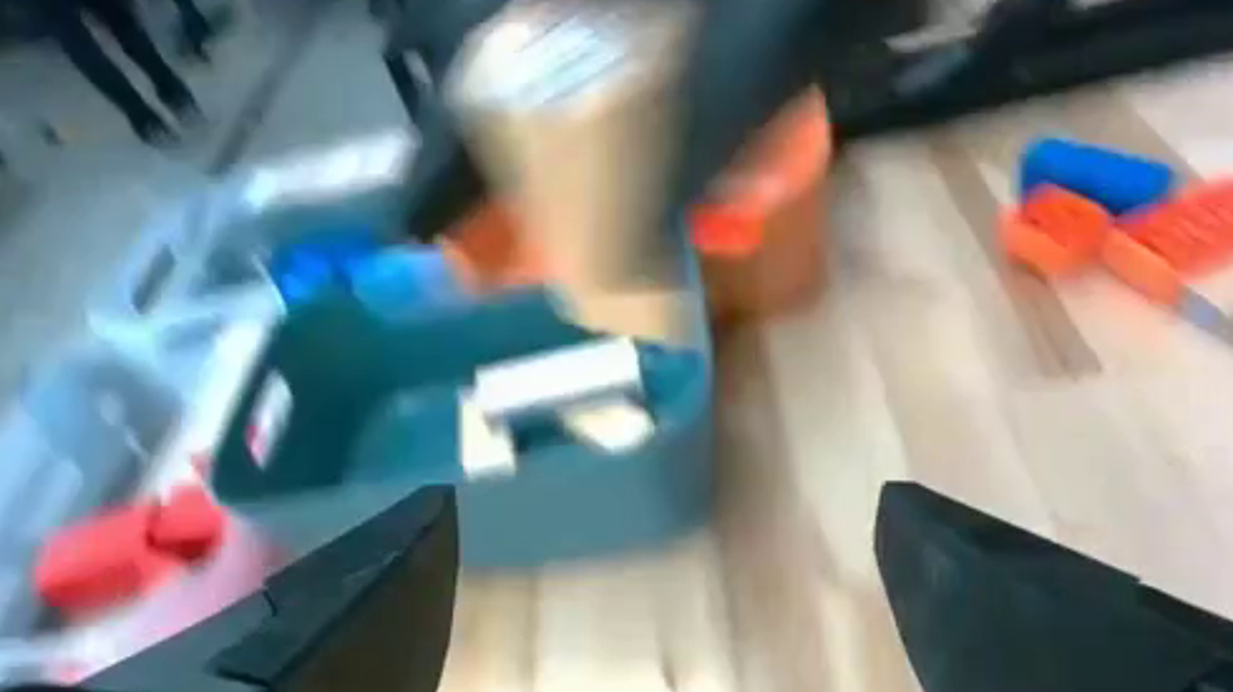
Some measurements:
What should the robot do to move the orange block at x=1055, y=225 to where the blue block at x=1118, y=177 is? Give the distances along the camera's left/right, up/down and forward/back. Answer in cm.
3.3 to the right / 2.3 up / 0.4 forward

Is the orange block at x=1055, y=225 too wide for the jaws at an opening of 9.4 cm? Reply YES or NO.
NO

